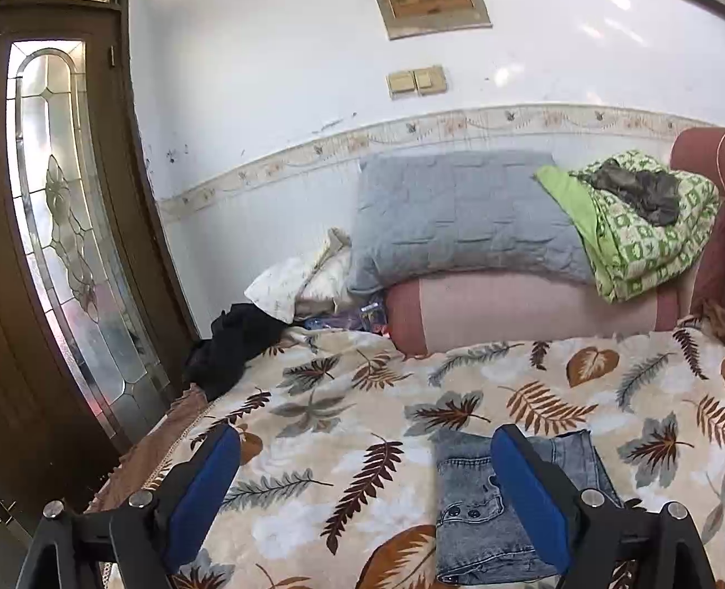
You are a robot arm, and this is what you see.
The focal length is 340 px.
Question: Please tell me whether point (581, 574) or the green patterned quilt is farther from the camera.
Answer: The green patterned quilt.

